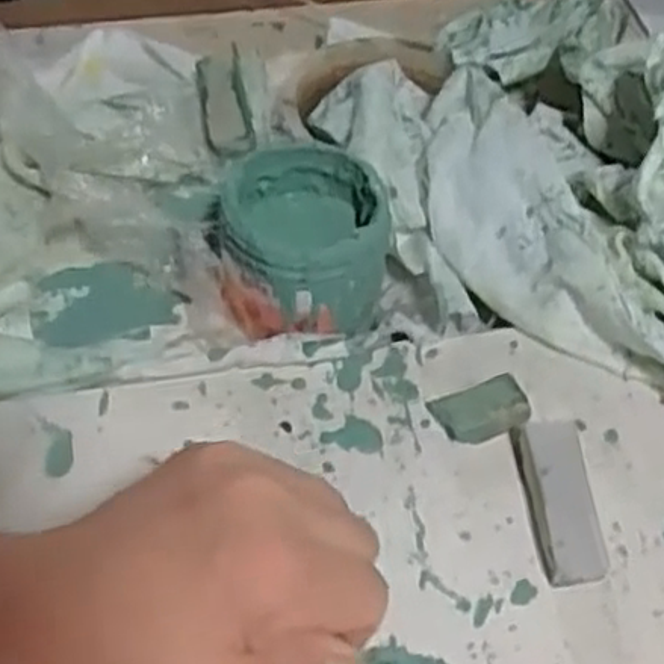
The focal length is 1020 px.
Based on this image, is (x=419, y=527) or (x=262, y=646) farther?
(x=419, y=527)

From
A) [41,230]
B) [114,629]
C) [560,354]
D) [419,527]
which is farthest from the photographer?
[41,230]

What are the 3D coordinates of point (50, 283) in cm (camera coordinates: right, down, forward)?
(-14.5, -2.5, 54.0)

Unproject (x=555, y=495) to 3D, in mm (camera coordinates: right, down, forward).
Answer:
(96, 70, 428)

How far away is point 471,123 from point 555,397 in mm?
165

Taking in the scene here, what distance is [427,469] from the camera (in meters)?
0.463

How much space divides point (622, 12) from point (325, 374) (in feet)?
0.978

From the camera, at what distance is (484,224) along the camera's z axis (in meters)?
0.503

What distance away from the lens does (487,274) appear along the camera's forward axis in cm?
50.8

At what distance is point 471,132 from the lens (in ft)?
1.799

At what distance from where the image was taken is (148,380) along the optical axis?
1.589 feet

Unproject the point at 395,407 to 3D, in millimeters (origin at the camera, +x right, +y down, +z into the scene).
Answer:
(30, 36, 479)

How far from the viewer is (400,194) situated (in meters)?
0.534

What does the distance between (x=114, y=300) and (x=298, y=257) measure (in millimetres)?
124

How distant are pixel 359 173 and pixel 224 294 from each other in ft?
0.301

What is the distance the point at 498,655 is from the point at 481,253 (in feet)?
0.645

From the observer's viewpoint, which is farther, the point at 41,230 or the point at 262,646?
the point at 41,230

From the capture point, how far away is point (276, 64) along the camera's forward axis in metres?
0.676

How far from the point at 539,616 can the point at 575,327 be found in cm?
14.6

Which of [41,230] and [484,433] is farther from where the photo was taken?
[41,230]

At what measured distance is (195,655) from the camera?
27.8cm

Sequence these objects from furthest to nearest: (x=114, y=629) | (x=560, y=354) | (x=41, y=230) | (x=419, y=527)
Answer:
(x=41, y=230) > (x=560, y=354) > (x=419, y=527) > (x=114, y=629)

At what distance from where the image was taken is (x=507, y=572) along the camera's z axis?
0.431 metres
